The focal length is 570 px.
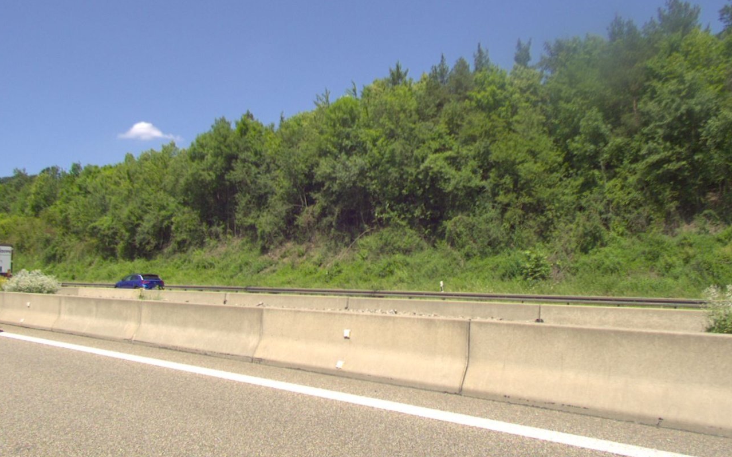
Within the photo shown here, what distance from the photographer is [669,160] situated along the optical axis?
32802 mm

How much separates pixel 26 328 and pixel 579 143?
3082 cm

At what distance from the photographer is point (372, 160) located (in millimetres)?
41776

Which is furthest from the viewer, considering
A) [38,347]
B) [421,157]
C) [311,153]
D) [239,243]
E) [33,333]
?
[239,243]

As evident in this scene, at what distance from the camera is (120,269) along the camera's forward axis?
5912 cm

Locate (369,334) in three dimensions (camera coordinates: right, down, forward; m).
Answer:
(0.04, 1.34, 7.44)

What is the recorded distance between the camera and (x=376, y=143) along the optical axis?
4574cm

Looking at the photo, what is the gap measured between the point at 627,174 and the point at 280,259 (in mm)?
26662

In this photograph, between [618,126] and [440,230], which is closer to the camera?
[618,126]

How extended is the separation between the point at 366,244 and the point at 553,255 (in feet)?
46.7

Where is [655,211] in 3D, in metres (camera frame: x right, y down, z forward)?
(15.47, -0.85, 32.37)

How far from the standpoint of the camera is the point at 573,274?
31808 mm

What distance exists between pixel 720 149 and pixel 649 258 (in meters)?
8.36

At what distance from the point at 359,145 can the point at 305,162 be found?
5249mm

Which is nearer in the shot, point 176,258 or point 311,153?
point 311,153

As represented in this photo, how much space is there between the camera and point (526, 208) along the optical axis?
36649mm

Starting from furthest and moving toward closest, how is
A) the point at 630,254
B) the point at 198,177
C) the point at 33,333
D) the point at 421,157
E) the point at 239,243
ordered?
the point at 198,177, the point at 239,243, the point at 421,157, the point at 630,254, the point at 33,333

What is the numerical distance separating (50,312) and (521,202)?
28469mm

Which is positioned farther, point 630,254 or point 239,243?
point 239,243

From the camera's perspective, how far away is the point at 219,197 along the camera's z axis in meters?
57.3

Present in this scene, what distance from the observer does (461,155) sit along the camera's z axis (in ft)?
128

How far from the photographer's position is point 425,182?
38.7 metres

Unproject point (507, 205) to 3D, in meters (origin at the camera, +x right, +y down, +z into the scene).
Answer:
(8.85, -1.40, 37.37)
